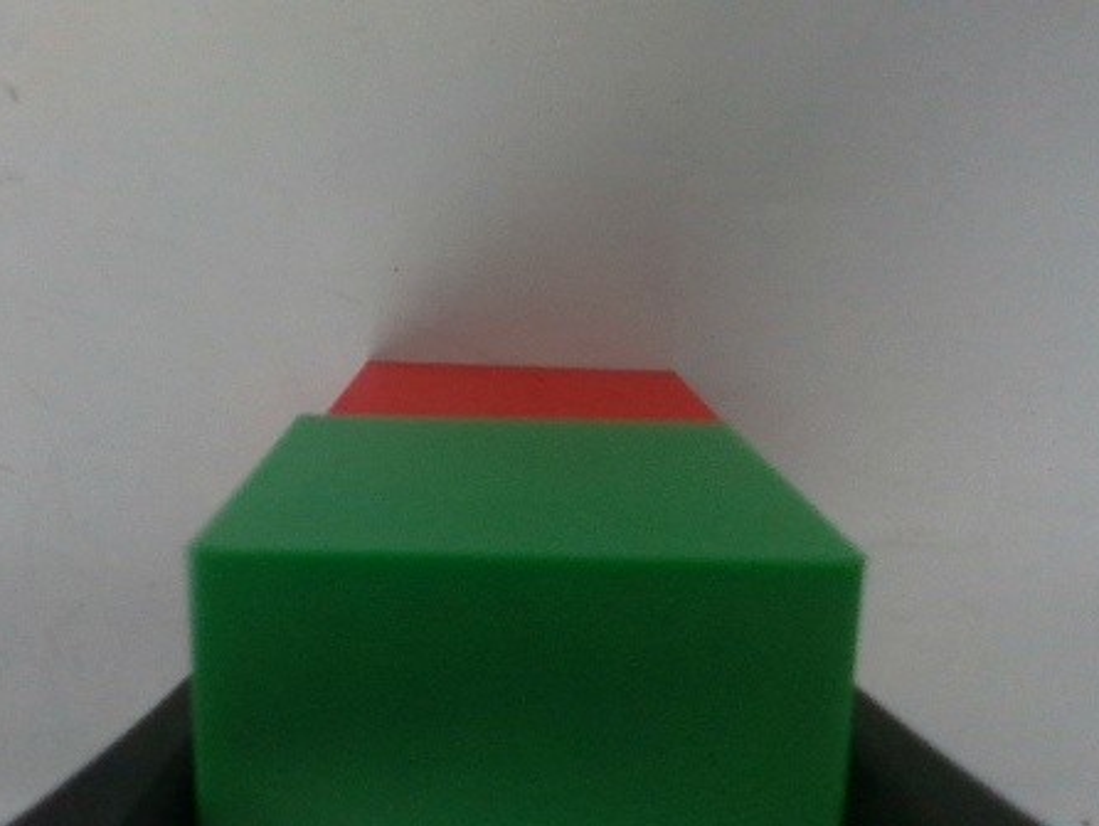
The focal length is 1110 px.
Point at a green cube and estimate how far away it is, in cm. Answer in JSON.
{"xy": [528, 607], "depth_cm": 8.6}
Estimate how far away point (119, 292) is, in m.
0.177
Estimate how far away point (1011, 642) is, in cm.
18.1
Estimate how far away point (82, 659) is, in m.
0.189
